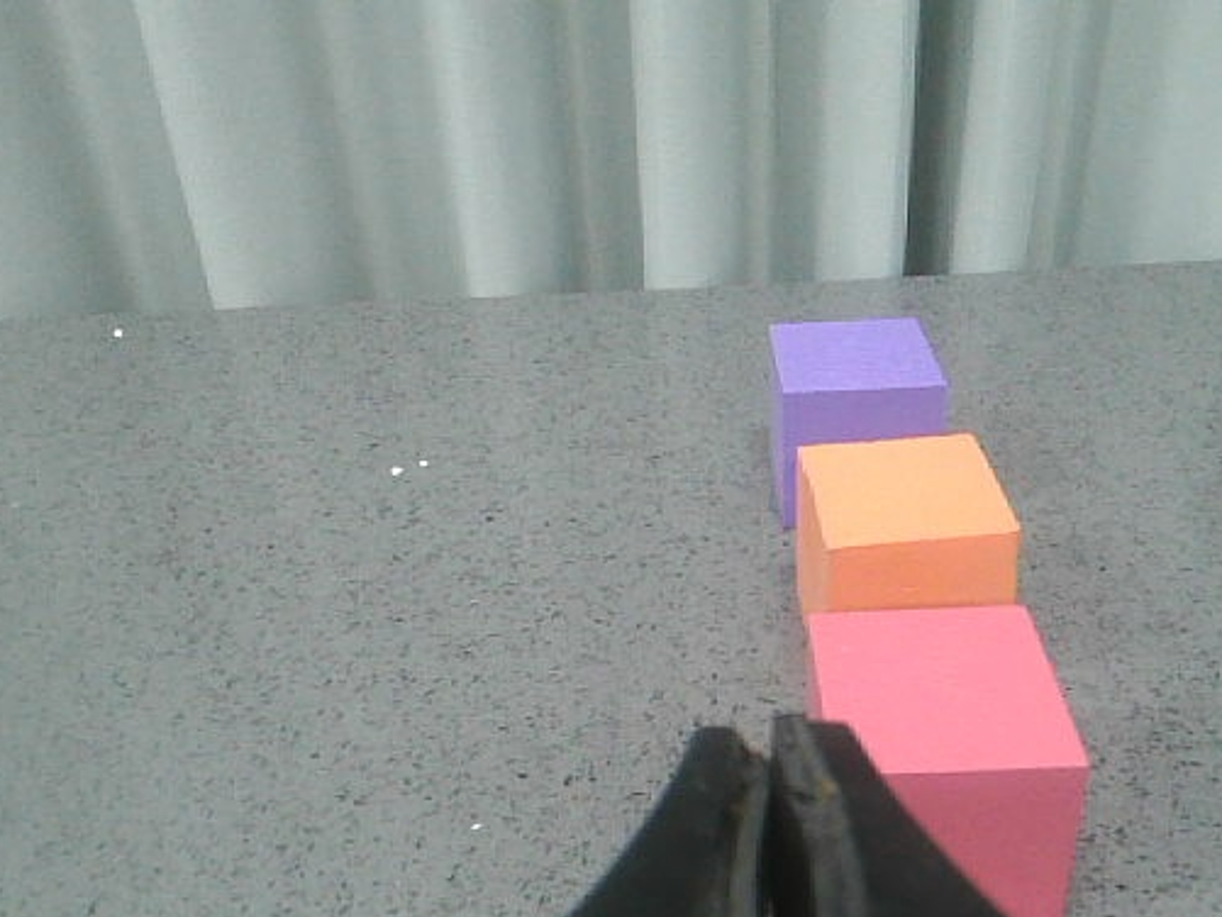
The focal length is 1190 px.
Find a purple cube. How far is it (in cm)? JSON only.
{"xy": [852, 379], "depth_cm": 43.9}
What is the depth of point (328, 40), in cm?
61.4
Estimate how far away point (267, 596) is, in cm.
43.3
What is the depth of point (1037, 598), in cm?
42.6
